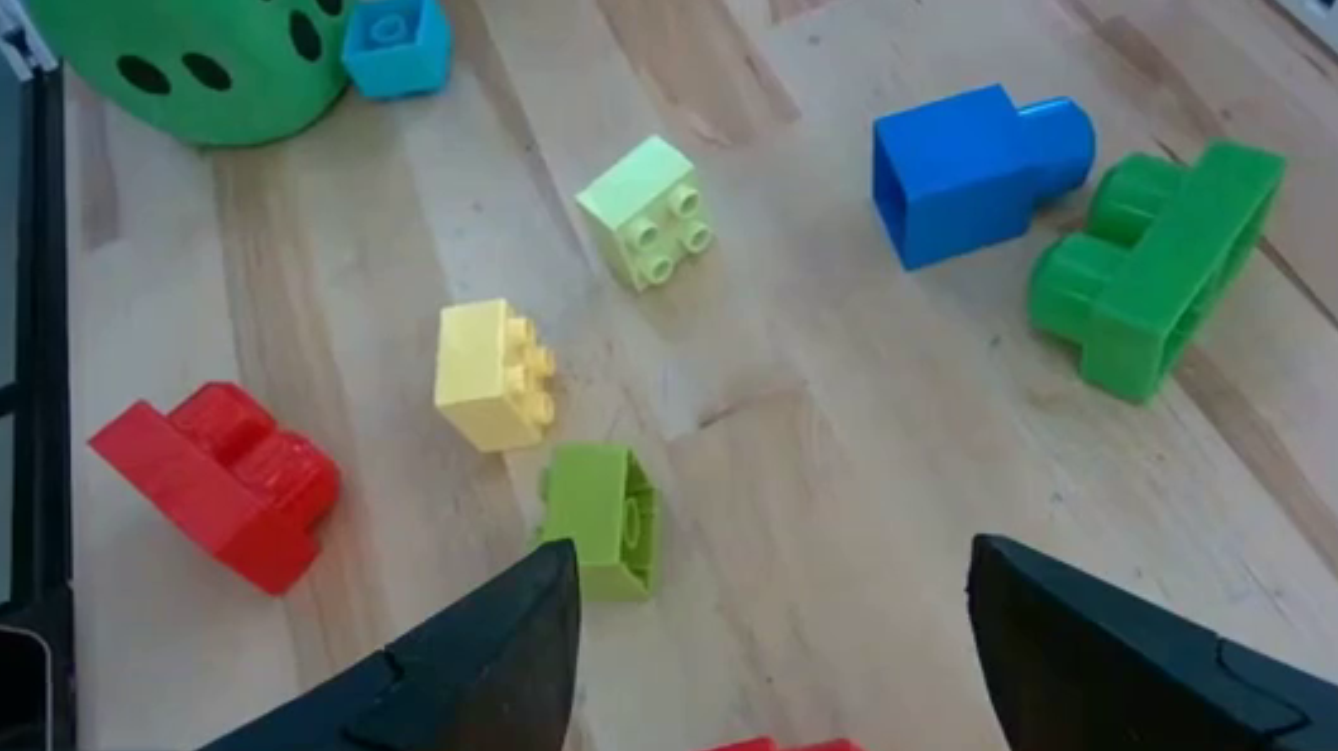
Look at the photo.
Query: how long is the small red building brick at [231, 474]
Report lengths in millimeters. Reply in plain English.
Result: The estimated length of the small red building brick at [231, 474] is 66 mm.
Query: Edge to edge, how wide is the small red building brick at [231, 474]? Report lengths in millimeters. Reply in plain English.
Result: Measured across, the small red building brick at [231, 474] comes to 41 mm.
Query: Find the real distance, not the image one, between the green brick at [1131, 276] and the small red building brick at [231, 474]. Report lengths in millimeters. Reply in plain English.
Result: The small red building brick at [231, 474] lies at a distance from the green brick at [1131, 276] of about 239 mm.
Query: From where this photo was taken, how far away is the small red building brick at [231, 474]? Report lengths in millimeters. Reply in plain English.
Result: From where the picture was taken, the small red building brick at [231, 474] is about 223 mm away.
